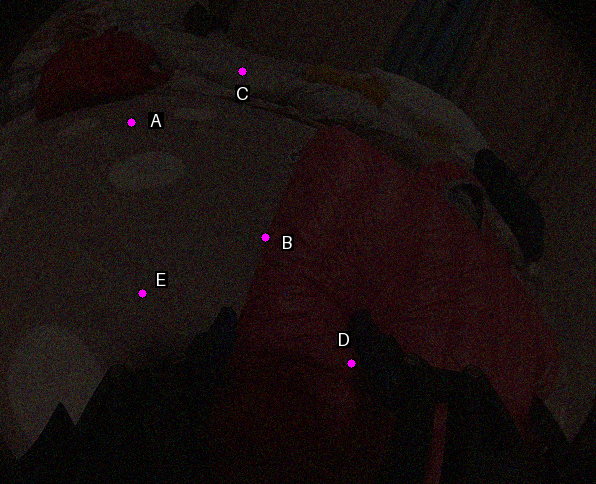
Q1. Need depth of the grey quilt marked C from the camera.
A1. approximately 16.8 in

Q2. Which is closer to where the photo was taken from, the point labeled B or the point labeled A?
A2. the point labeled B

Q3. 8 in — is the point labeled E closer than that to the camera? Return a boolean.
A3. true

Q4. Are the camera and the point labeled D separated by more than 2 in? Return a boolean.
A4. true

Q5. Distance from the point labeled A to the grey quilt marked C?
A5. approximately 15.0 in

